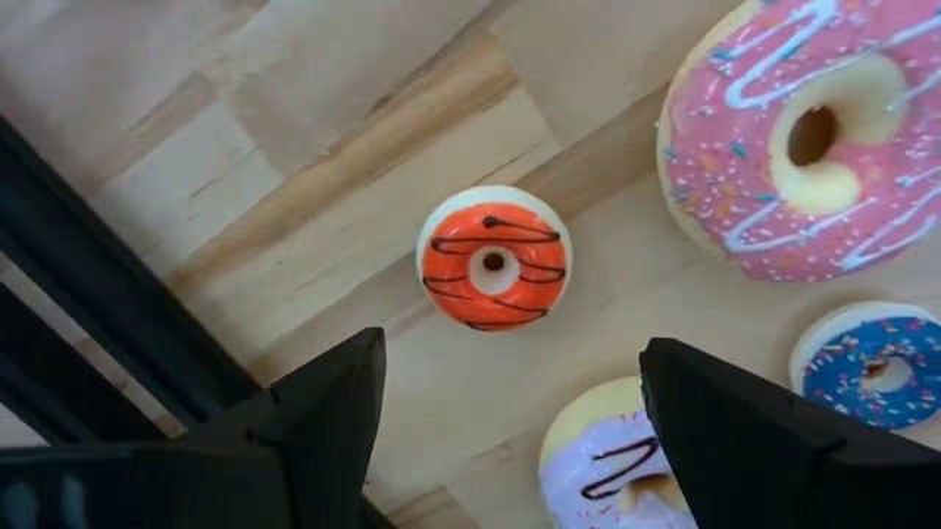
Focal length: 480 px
1. Someone meant to say 'the left one' of the tiny orange-red donut at pixel (493, 265) and the pink donut at pixel (802, 140), as the camera sees them, but said 'the right one' by mistake. Which did they intend, the tiny orange-red donut at pixel (493, 265) or the pink donut at pixel (802, 140)?
Options: the pink donut | the tiny orange-red donut
the tiny orange-red donut
2. After giving the photo a quarter turn to the right, is the gripper below or above the pink donut at pixel (802, 140)?
Options: above | below
above
